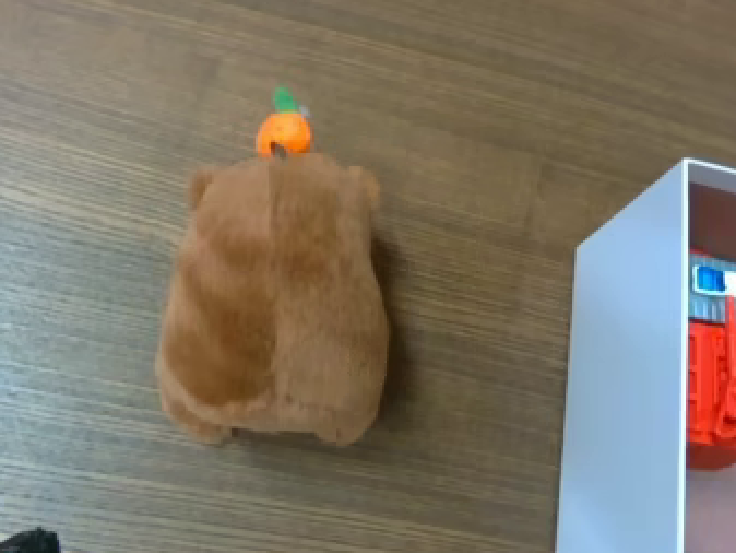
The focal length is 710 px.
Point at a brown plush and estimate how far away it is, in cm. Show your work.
Position in the image: (271, 344)
Endpoints: (269, 429), (278, 158)
Apparent size = √((278 − 269)² + (429 − 158)²) = 271 px
Real size ≈ 9.1 cm
Depth = focal length × real size ÷ apparent size = 710 × 9.1 ÷ 271 = 23.8 cm
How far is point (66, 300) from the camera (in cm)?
28.6
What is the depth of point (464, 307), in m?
0.33
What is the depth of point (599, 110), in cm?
37.4
